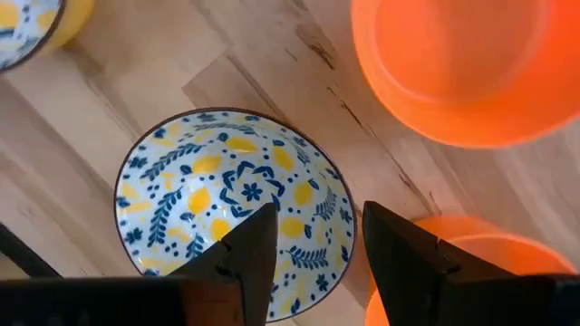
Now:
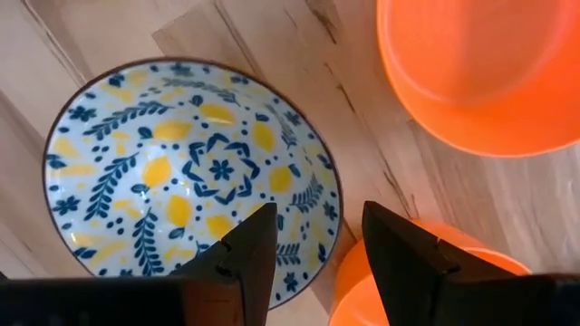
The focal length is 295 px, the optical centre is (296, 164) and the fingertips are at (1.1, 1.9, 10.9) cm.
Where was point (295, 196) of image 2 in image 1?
[318, 207]
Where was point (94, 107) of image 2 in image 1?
[145, 156]
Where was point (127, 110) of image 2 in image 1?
[169, 154]
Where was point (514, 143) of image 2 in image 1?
[511, 133]
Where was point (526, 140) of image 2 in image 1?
[522, 129]
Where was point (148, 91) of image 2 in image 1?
[183, 136]
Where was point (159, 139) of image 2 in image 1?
[198, 173]
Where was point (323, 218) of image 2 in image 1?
[341, 223]
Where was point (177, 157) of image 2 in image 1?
[213, 186]
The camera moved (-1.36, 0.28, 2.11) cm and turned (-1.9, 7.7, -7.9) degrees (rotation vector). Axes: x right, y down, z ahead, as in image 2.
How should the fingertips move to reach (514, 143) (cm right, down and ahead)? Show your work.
In image 1: (511, 133)
Lens distortion: small
Without the rotation = (511, 133) rotated by (1.9, -7.7, 7.9) degrees = (458, 151)
Shift in x = 458 - 514 = -56 px
Pixels from centre = 458 - 296 = 162 px
Depth = (focal length * move right - pixels from centre * move ahead) / shift = (295 * (-1.36) - 162 * 2.11) / (-56) = (-401.2 - 341.82) / (-56) = -743.02 / (-56) = 13.3 cm
Right of the camera = (x - centre x) * depth / focal length = (514 - 296) * 13.3 / 295 = 9.8 cm
Down from the camera = (y - centre y) * depth / focal length = (143 - 164) * 13.3 / 295 = -0.9 cm
Offset = (right, down, depth) - fingertips = (9.8, -0.9, 13.3) - (1.1, 1.9, 10.9) = (8.7, -2.8, 2.4) cm
Is that point where the fingertips would close? no
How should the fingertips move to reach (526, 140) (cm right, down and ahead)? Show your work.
In image 1: (522, 129)
Lens distortion: small
Without the rotation = (522, 129) rotated by (1.9, -7.7, 7.9) degrees = (468, 149)
Shift in x = 468 - 526 = -58 px
Pixels from centre = 468 - 296 = 172 px
Depth = (focal length * move right - pixels from centre * move ahead) / shift = (295 * (-1.36) - 172 * 2.11) / (-58) = (-401.2 - 362.92) / (-58) = -764.12 / (-58) = 13.2 cm
Right of the camera = (x - centre x) * depth / focal length = (526 - 296) * 13.2 / 295 = 10.3 cm
Down from the camera = (y - centre y) * depth / focal length = (140 - 164) * 13.2 / 295 = -1.1 cm
Offset = (right, down, depth) - fingertips = (10.3, -1.1, 13.2) - (1.1, 1.9, 10.9) = (9.2, -3.0, 2.3) cm
Is that point where the fingertips would close? no
